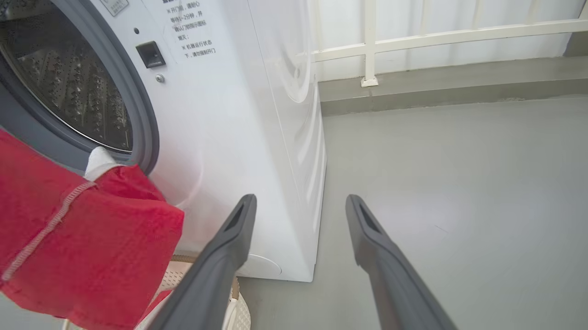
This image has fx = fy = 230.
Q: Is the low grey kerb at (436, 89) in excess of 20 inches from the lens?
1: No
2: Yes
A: 2: Yes
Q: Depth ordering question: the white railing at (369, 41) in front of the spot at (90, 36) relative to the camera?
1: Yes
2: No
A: 2: No
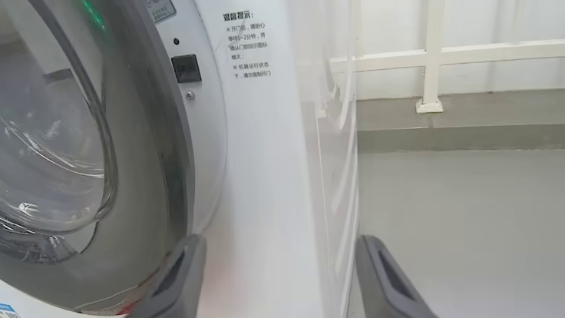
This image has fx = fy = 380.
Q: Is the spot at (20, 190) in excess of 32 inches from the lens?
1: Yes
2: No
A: 2: No
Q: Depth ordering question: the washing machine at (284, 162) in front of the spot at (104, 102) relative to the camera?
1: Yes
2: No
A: 2: No
